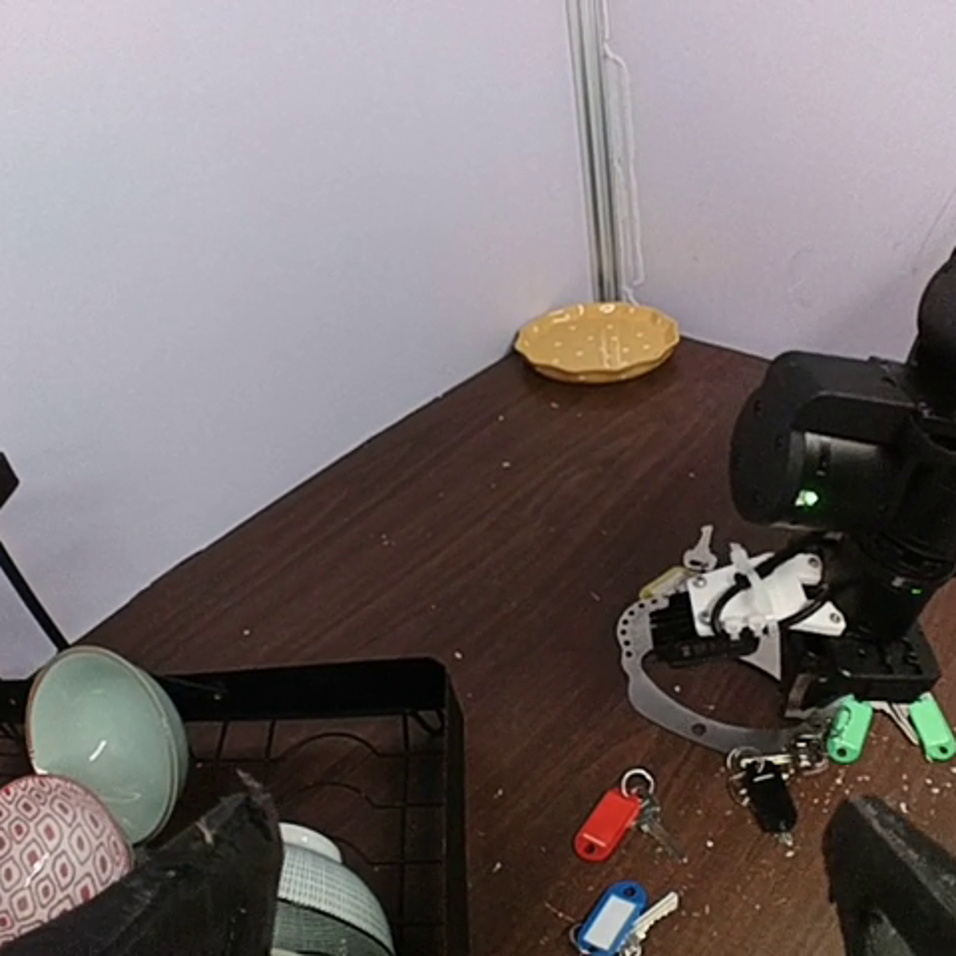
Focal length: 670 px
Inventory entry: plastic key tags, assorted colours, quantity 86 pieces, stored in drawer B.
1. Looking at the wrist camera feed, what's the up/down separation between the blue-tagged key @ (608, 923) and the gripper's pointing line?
9.2 in down
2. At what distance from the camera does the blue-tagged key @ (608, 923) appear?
11.6 in
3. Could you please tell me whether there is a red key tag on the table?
Yes, there is.
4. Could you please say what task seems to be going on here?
A robot seems to be handling tagged keys on a table.
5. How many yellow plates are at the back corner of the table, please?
There is one yellow plate.
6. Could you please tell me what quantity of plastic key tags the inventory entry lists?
86 pieces
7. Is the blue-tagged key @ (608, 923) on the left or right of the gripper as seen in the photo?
Right
